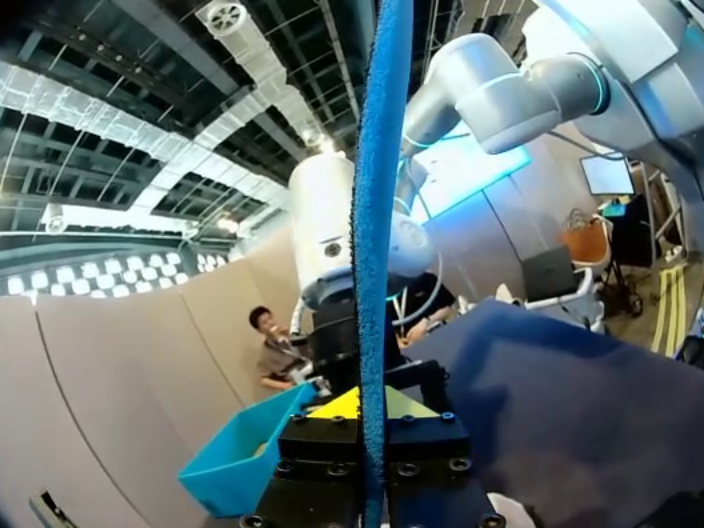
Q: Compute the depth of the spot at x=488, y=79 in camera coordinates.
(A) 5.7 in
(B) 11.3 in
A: (B)
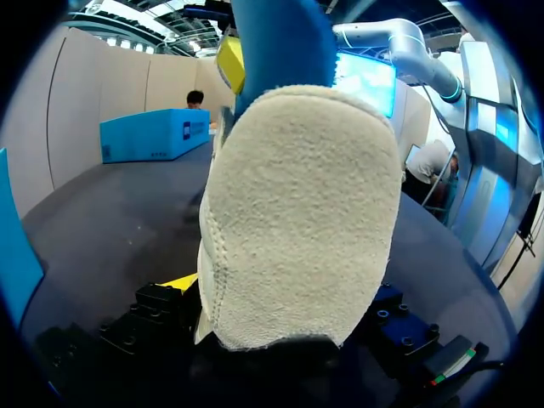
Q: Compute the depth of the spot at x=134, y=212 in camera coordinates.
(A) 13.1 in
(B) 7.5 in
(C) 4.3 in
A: (B)
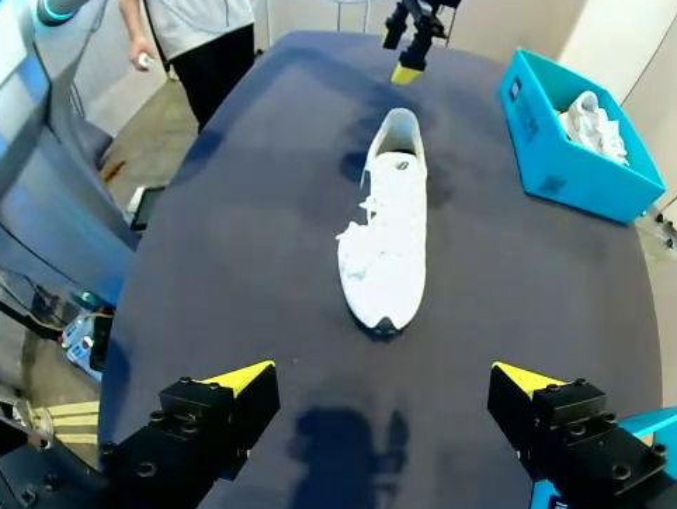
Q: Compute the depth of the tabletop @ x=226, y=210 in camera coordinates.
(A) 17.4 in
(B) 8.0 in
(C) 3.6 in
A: (A)
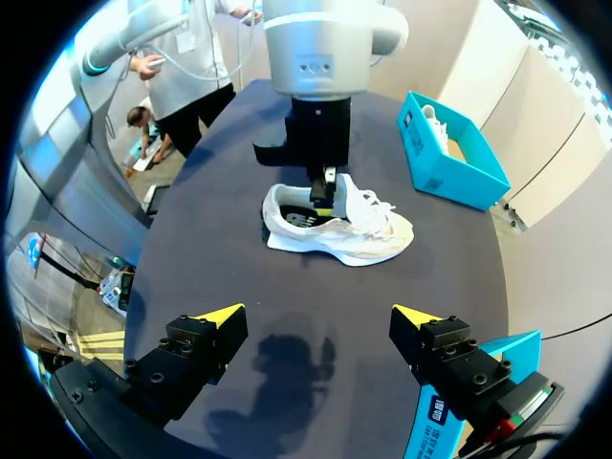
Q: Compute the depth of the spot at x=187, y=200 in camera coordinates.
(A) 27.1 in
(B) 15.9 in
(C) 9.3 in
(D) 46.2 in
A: (B)
